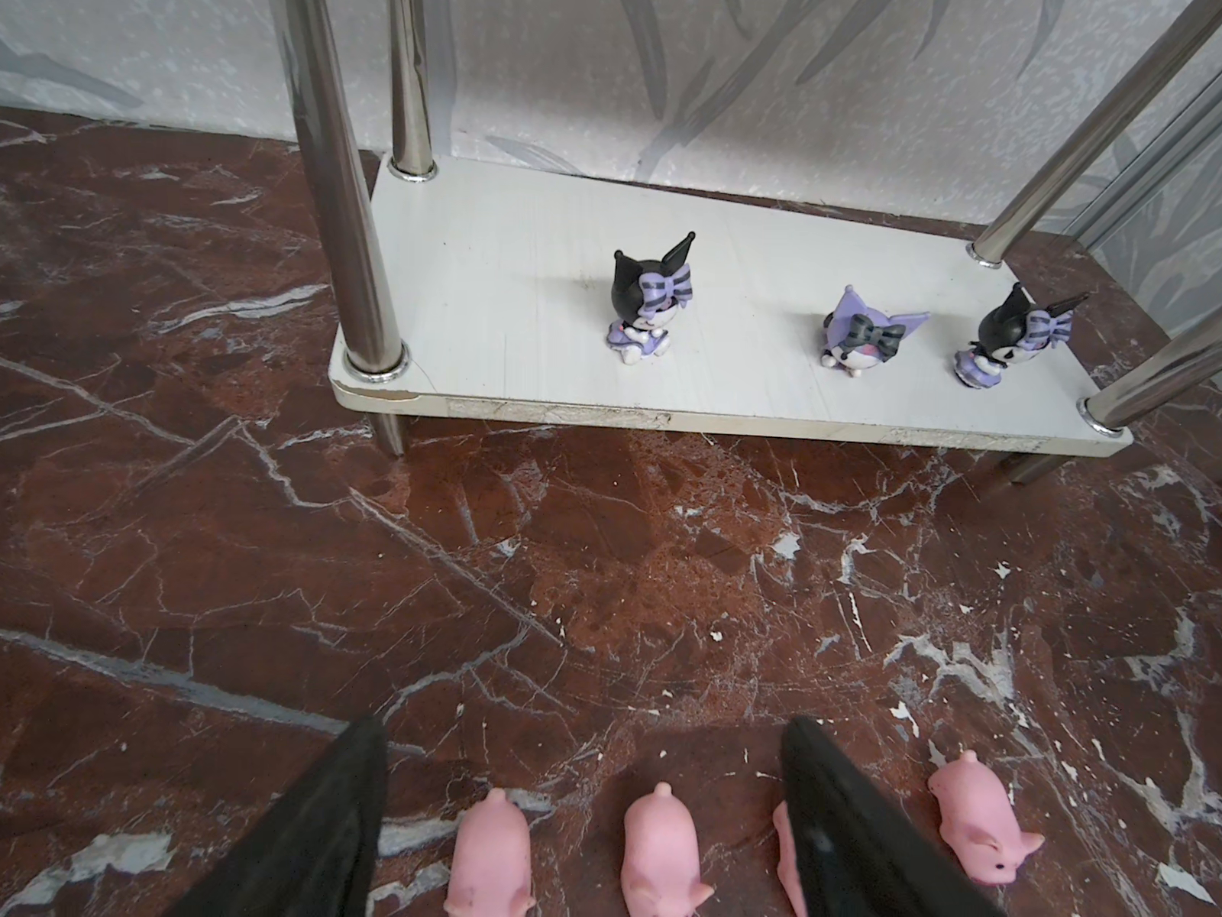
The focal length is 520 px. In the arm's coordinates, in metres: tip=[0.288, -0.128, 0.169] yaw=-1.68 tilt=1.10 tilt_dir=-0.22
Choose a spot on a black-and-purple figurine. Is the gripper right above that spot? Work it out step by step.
Black-and-purple figurine: at (1023, 326)
Spot straight below the gripper: (513, 810)
Offset right in the image: about 0.265 m
Offset up in the image: about 0.212 m
Image right, in the arm's axes = (cos(yaw), sin(yaw)) = (cos(-1.68), sin(-1.68)) = (-0.109, -0.994)
Image up, in the arm's axes = (-sin(yaw), cos(yaw)) = (0.994, -0.109)
Move = offset right * image right + offset up * image up = 0.265 * (-0.109, -0.994) + 0.212 * (0.994, -0.109) = (0.182, -0.287) m
Goal = tip + move = (0.288, -0.128) + (0.182, -0.287) = (0.470, -0.415) m
Length of the move = sqrt(0.182^2 + (-0.287)^2) = 0.340 m
Lined up (within 0.02 m)? 0.340 >= 0.02, so no
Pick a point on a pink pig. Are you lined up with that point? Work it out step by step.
Pink pig: at (982, 832)
Spot straight below the gripper: (513, 810)
Offset right in the image: about 0.213 m
Offset up in the image: about -0.008 m
Image right, in the arm's axes = (cos(yaw), sin(yaw)) = (cos(-1.68), sin(-1.68)) = (-0.109, -0.994)
Image up, in the arm's axes = (-sin(yaw), cos(yaw)) = (0.994, -0.109)
Move = offset right * image right + offset up * image up = 0.213 * (-0.109, -0.994) + (-0.008) * (0.994, -0.109) = (-0.031, -0.211) m
Goal = tip + move = (0.288, -0.128) + (-0.031, -0.211) = (0.257, -0.339) m
Length of the move = sqrt((-0.031)^2 + (-0.211)^2) = 0.213 m
Lined up (within 0.02 m)? 0.213 >= 0.02, so no
